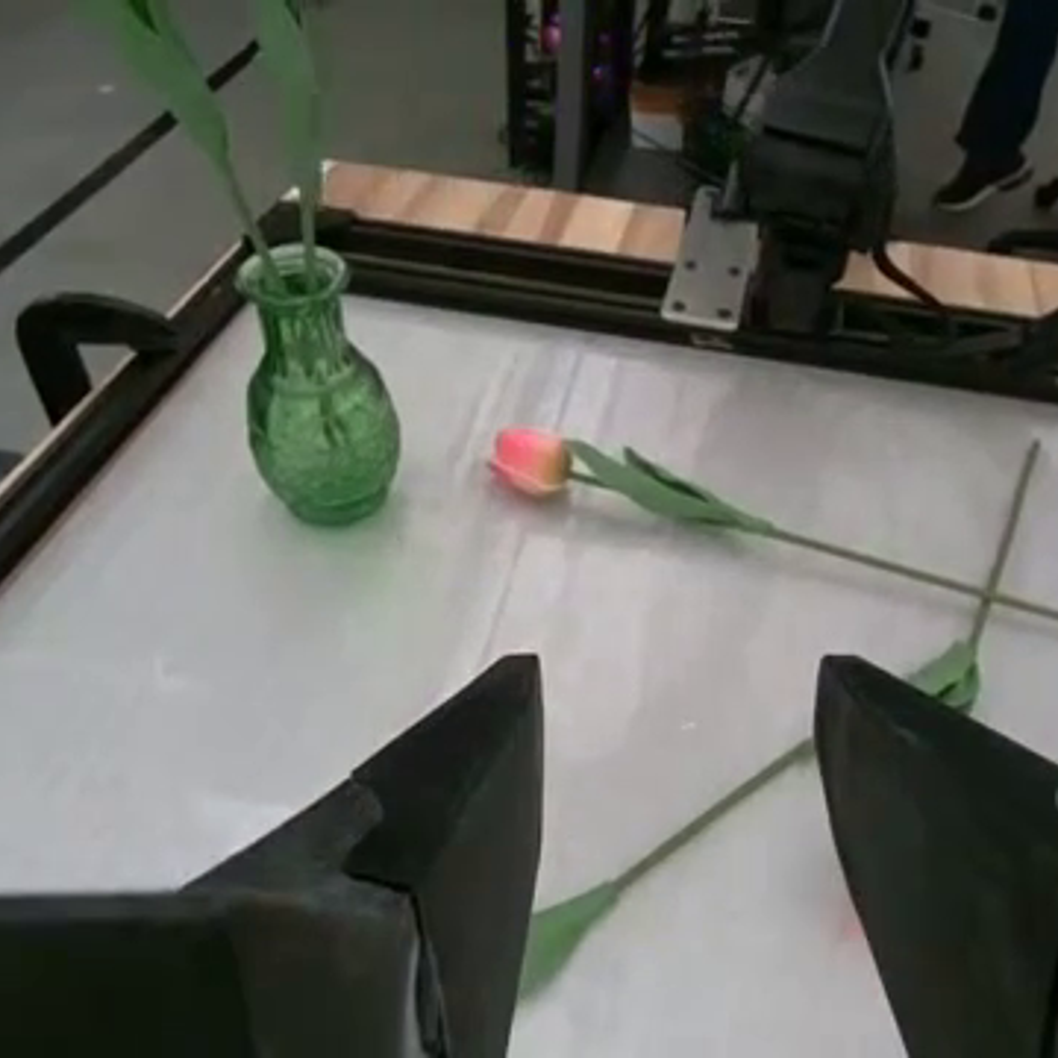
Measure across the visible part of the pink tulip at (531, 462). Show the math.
Real size ≈ 3.9 cm
Opposite edges: (495, 455), (567, 469)
Size in pixels = √((567 - 495)² + (469 - 455)²) = 73 px
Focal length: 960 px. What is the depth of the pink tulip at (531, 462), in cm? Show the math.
Depth = focal length × real size / size in pixels = 960 × 3.9 / 73 = 51.3 cm
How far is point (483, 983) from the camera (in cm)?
7.5
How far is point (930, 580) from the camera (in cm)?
48.9
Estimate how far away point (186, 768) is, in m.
0.398
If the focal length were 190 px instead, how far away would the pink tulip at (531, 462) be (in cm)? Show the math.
Depth = focal length × real size / size in pixels = 190 × 3.9 / 73 = 10.2 cm
